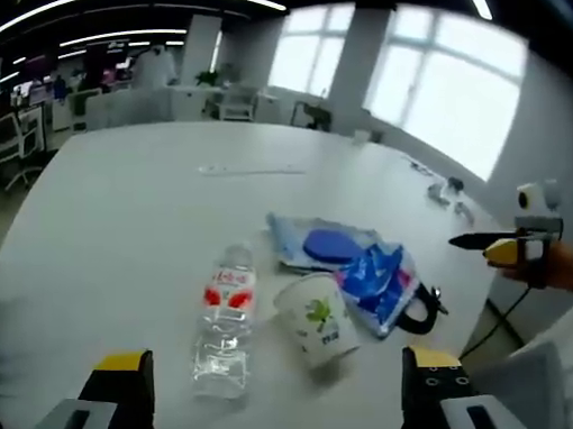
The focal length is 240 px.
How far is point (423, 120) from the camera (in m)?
1.874
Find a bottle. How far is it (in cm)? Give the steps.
Location: (228, 297)
Edge pixels: (200, 317), (252, 323)
Size in the image = √((252 - 200)² + (323 - 317)²) = 52 px
Real size ≈ 4.5 cm
Distance from the camera = focal length × real size / size in the image = 240 × 4.5 / 52 = 20.8 cm
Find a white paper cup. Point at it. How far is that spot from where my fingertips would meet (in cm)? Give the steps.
Where the fingertips would meet: at (264, 343), depth ≈ 12.4 cm
White paper cup: at (310, 306), depth ≈ 21.7 cm
Ahead = object depth - fingertip depth = 21.7 - 12.4 = 9.3 cm
Right of the fingertips ≈ 4.1 cm
Down from the fingertips ≈ 0.1 cm
Total distance = √(ahead² + right² + down²) = √(9.3² + 4.1² + 0.1²) = 10.2 cm
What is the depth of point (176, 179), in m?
0.469
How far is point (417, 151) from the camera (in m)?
2.037
